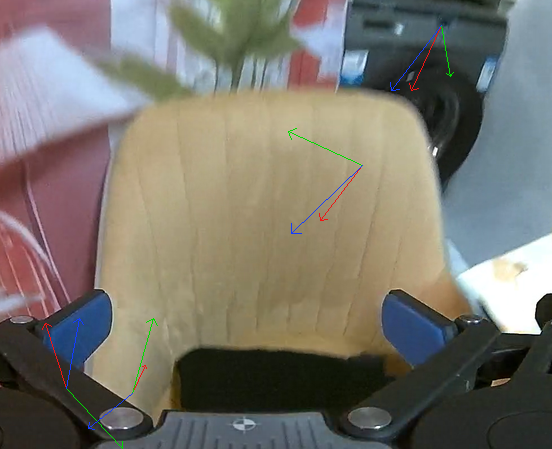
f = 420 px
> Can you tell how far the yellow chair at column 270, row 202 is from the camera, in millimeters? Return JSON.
{"result_mm": 485}
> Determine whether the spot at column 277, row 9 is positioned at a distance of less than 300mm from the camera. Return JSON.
{"result": false}
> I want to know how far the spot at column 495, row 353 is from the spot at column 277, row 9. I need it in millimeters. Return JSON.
{"result_mm": 458}
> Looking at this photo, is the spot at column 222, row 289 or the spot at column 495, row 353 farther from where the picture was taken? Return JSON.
{"result": "spot at column 222, row 289"}
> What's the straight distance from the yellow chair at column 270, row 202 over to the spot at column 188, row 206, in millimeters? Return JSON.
{"result_mm": 95}
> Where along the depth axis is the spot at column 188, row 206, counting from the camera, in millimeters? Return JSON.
{"result_mm": 471}
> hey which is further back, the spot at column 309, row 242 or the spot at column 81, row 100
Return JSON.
{"result": "spot at column 309, row 242"}
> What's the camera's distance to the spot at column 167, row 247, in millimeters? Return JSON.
{"result_mm": 480}
